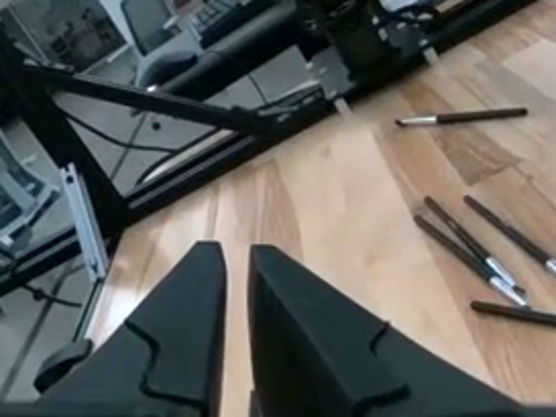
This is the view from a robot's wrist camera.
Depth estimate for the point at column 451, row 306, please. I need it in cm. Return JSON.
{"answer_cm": 40.0}

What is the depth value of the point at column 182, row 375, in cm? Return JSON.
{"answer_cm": 6.5}

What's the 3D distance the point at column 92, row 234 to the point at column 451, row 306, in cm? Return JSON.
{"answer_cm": 47.2}

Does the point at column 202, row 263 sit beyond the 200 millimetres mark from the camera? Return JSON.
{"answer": false}

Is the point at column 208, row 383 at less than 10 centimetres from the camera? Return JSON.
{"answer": true}

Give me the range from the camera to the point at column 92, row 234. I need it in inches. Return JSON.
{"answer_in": 29.7}

